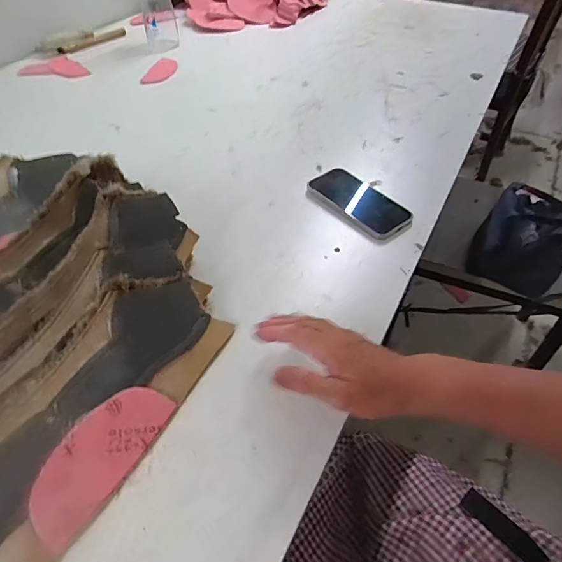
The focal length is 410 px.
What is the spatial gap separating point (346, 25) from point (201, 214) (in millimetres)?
828

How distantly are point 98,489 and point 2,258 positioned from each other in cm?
21.6

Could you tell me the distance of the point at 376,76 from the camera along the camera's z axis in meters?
0.909

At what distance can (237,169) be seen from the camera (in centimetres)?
67.3

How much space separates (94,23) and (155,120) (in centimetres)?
57.5

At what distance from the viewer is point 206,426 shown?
38.1 centimetres

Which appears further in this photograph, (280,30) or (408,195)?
(280,30)

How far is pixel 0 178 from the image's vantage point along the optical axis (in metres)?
0.429

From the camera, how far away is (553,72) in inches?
90.19

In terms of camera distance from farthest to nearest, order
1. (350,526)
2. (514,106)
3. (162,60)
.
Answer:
(514,106), (162,60), (350,526)

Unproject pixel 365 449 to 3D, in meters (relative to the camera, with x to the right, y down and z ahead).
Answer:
(0.123, 0.245, 0.593)

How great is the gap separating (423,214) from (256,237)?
0.776 feet

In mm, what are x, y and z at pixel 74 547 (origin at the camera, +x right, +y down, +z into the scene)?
(-161, 208, 319)

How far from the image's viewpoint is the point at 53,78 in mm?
885

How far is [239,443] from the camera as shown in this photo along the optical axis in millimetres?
372

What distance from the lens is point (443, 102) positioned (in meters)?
0.809

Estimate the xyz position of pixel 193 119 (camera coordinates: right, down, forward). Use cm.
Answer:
(-16.5, -30.4, 76.9)

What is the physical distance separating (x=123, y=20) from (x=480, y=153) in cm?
132.9

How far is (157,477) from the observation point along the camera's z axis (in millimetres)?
353

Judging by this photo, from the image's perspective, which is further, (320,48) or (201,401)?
(320,48)

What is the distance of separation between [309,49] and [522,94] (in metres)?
0.881

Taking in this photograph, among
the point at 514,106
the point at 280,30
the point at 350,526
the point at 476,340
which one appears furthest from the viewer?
the point at 514,106
